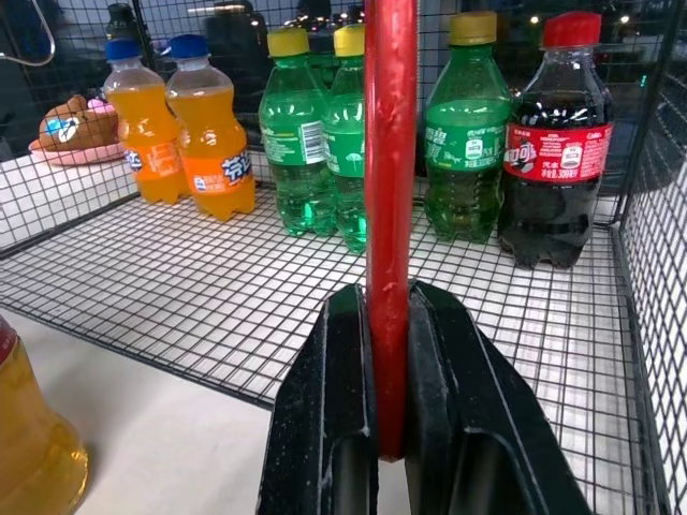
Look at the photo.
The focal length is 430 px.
[request] Estimate the distance between the camera and the point located at 390,128. A rough figure will do.
[reply] 67 mm.
[request] The spot at 161,177 or the spot at 76,497: which one is nearer the camera?
[reply] The spot at 76,497.
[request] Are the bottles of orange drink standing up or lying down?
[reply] Standing upright
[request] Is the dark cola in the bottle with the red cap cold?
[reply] I can't tell how cold the cola is from a photo.
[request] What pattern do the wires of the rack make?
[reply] A square grid
[request] How far is the spot at 60,164 beyond the spot at 448,384 as seen from the camera? A rough figure will do.
[reply] 539 mm.
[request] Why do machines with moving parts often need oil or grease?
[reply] Oil or grease reduces friction, so the parts move smoothly and wear out more slowly.
